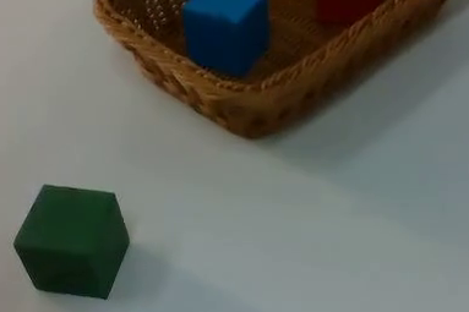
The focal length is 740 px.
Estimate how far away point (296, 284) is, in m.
0.474
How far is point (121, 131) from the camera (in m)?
0.577
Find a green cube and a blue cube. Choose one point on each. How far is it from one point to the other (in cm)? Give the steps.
Green cube: at (72, 239), depth ≈ 44.9 cm
Blue cube: at (225, 16), depth ≈ 56.0 cm
Difference across the image ≈ 18.6 cm
Depth difference = 56.0 - 44.9 = 11.1 cm
Distance = sqrt(difference across the image^2 + depth difference^2) = sqrt(18.6^2 + 11.1^2) = 21.7 cm
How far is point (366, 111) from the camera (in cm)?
57.6
